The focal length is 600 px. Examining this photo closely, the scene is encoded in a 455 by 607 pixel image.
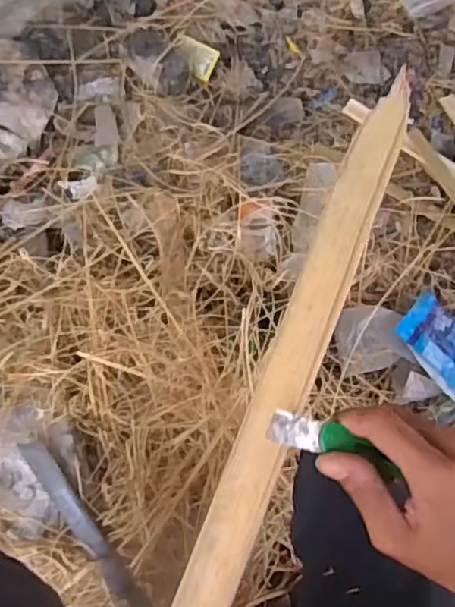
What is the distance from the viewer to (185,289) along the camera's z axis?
899 millimetres

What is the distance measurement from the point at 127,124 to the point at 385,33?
0.55 meters

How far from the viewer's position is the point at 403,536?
1.075ft

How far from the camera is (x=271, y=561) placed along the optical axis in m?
0.76

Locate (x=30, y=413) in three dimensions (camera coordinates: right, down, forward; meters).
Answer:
(-0.259, 0.149, 0.821)

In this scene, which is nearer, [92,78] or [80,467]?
[80,467]

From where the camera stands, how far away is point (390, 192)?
3.477 ft

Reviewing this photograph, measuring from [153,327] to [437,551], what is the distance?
1.873 ft

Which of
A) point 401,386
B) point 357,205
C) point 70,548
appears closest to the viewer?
point 357,205

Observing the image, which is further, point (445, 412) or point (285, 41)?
point (285, 41)

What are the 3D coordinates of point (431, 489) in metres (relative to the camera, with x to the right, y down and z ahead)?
(0.112, 0.103, 0.317)

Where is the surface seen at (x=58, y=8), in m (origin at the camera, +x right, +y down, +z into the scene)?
(-0.316, -0.557, 1.253)

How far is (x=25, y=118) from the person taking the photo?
1.13 meters

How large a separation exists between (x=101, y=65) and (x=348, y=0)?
53.3cm

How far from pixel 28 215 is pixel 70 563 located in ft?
1.90

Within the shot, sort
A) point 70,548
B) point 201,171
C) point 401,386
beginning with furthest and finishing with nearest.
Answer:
1. point 201,171
2. point 401,386
3. point 70,548

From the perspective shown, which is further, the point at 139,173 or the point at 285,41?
the point at 285,41

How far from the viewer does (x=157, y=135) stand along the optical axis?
1.12 m

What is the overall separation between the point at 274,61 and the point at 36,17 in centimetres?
45.3

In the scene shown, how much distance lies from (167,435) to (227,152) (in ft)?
1.74

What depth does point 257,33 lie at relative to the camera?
125.2cm

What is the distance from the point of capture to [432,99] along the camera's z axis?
3.818 feet

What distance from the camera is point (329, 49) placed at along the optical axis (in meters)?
1.24
